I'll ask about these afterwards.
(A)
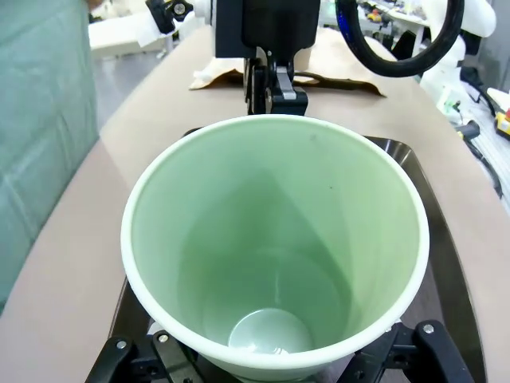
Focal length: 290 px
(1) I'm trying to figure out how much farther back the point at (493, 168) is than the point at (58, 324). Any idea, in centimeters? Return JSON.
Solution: {"estimate_cm": 38.4}
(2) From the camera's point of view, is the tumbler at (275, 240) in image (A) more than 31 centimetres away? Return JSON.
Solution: {"estimate": false}
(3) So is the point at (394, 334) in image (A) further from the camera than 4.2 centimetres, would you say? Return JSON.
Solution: {"estimate": true}
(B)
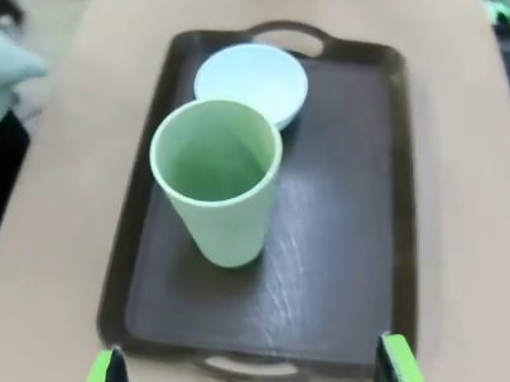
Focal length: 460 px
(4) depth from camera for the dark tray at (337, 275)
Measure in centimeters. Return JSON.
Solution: {"estimate_cm": 42.3}
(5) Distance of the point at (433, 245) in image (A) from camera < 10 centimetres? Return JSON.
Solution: {"estimate": false}
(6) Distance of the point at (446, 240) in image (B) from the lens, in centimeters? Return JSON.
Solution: {"estimate_cm": 44.4}
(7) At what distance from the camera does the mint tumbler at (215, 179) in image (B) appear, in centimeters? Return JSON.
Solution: {"estimate_cm": 39.2}
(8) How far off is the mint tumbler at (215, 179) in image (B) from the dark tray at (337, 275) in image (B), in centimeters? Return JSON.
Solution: {"estimate_cm": 14.6}
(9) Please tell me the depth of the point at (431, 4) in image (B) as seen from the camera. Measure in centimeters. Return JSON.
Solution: {"estimate_cm": 60.9}
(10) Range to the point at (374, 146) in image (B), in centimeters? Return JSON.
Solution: {"estimate_cm": 48.7}
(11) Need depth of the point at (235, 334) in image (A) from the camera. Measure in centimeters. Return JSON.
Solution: {"estimate_cm": 17.4}
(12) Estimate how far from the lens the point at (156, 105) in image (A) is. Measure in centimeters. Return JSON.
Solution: {"estimate_cm": 44.6}
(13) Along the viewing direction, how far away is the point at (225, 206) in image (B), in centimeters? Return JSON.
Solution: {"estimate_cm": 28.3}
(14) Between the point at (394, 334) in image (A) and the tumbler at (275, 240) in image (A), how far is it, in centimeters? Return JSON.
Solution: {"estimate_cm": 8.2}
